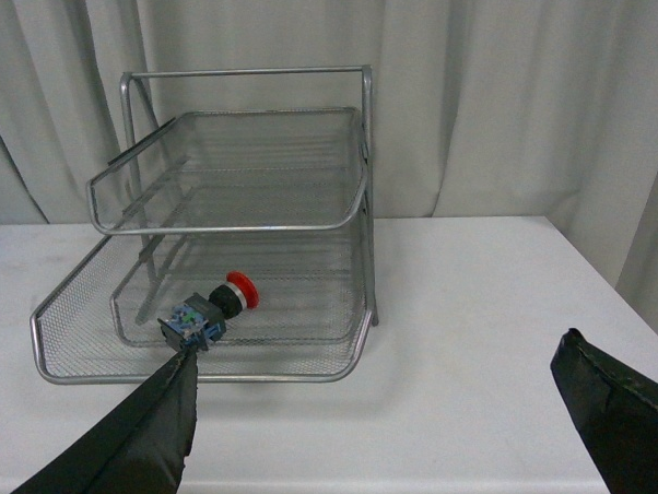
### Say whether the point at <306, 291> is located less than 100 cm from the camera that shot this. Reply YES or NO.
YES.

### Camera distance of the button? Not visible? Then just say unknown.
Close to 34.9 cm.

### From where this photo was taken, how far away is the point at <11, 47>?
58.9 cm from the camera.

